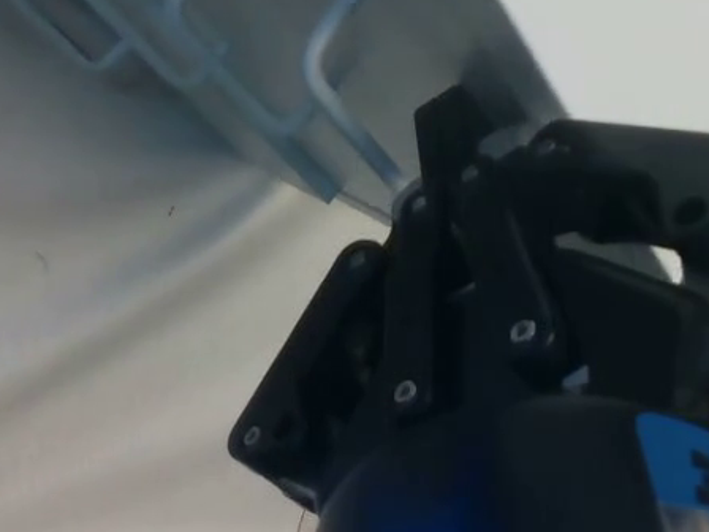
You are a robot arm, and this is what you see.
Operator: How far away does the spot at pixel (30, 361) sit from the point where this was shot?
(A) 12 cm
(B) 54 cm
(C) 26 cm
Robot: B
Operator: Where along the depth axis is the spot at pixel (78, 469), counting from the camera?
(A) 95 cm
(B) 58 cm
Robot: B
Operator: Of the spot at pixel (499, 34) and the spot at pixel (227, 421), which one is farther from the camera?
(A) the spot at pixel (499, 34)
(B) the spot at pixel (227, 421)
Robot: B
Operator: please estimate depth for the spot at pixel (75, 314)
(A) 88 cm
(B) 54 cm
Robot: B
